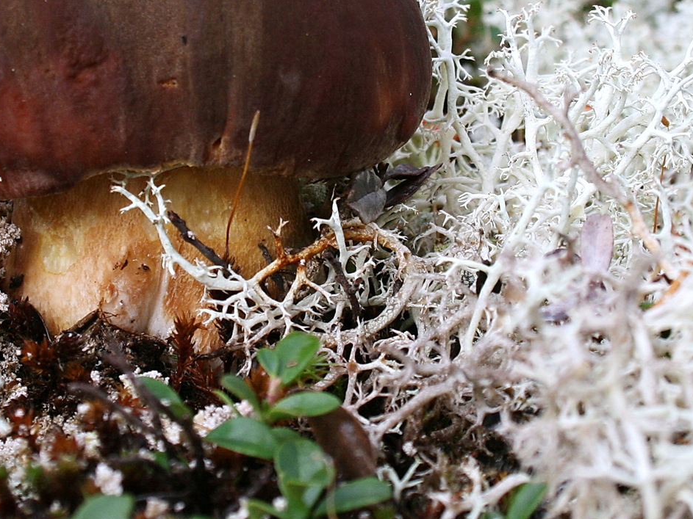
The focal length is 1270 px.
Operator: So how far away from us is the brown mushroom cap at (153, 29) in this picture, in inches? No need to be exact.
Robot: 8 inches
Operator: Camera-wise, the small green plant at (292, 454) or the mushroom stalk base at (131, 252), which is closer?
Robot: the small green plant
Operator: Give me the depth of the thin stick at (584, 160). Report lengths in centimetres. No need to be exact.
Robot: 19 centimetres
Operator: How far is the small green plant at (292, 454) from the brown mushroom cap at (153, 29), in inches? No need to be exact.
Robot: 3 inches
